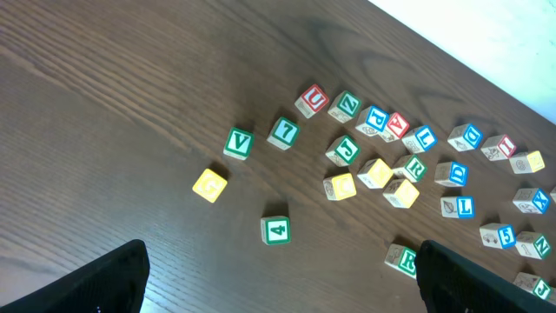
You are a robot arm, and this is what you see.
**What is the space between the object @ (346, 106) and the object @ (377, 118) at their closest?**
1.4cm

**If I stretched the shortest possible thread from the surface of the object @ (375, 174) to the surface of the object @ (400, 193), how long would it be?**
1.6cm

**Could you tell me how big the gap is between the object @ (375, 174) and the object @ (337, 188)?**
2.4cm

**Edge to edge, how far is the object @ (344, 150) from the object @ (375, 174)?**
2.4cm

